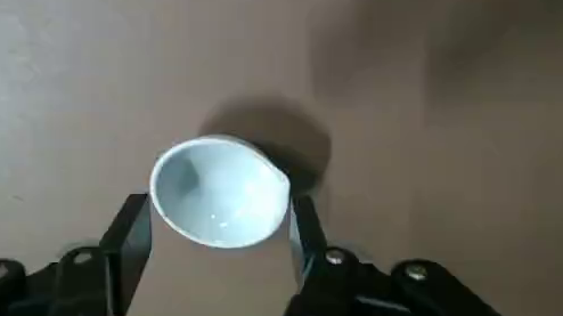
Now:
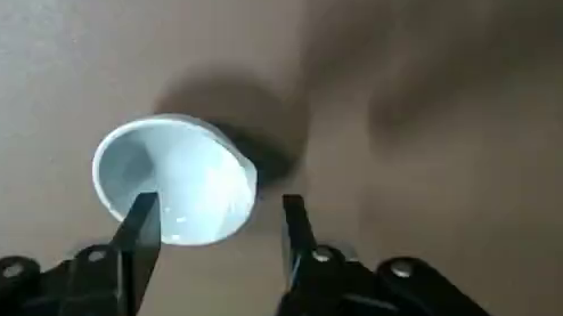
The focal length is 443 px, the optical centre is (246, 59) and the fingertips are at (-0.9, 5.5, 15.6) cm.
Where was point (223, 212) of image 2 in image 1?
[260, 218]
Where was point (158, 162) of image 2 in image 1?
[203, 176]
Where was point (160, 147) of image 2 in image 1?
[203, 163]
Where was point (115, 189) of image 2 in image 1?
[169, 202]
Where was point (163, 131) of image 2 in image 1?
[206, 149]
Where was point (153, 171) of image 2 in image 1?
[198, 184]
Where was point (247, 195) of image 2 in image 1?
[280, 202]
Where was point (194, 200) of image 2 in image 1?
[234, 208]
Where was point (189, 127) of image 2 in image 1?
[228, 144]
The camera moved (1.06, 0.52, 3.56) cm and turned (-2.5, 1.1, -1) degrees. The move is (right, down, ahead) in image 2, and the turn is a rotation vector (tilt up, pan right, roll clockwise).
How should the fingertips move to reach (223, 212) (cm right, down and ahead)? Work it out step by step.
Same point in image 1: (260, 218)
Lens distortion: small
Corrected for the turn = (260, 218) rotated by (2.5, -1.1, 1) degrees = (249, 197)
Parallax in x = 249 − 223 = 26 px
Pixels from centre = 249 − 246 = 3 px
Depth = (focal length × move right − pixels from centre × move ahead) / parallax = (443 × 1.06 − 3 × 3.56) / 26 = (469.58 − 10.68) / 26 = 458.9 / 26 = 17.6 cm
Right of the camera = (x − centre x) × depth / focal length = (223 − 246) × 17.6 / 443 = -0.9 cm
Down from the camera = (y − centre y) × depth / focal length = (212 − 59) × 17.6 / 443 = 6.1 cm
Offset = (right, down, depth) − fingertips = (-0.9, 6.1, 17.6) − (-0.9, 5.5, 15.6) = (0.0, 0.6, 2.0) cm
If I closed now, would that point be between the fingertips? no
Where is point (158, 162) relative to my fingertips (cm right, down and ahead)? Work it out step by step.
Same point in image 1: (203, 176)
Lens distortion: small
Corrected for the turn = (203, 176) rotated by (2.5, -1.1, 1) degrees = (193, 155)
Parallax in x = 193 − 158 = 35 px
Pixels from centre = 193 − 246 = -53 px
Depth = (focal length × move right − pixels from centre × move ahead) / parallax = (443 × 1.06 − (-53) × 3.56) / 35 = (469.58 − (-188.68)) / 35 = 658.26 / 35 = 18.8 cm
Right of the camera = (x − centre x) × depth / focal length = (158 − 246) × 18.8 / 443 = -3.7 cm
Down from the camera = (y − centre y) × depth / focal length = (162 − 59) × 18.8 / 443 = 4.4 cm
Offset = (right, down, depth) − fingertips = (-3.7, 4.4, 18.8) − (-0.9, 5.5, 15.6) = (-2.8, -1.1, 3.2) cm
If I closed now, would that point be between the fingertips? no
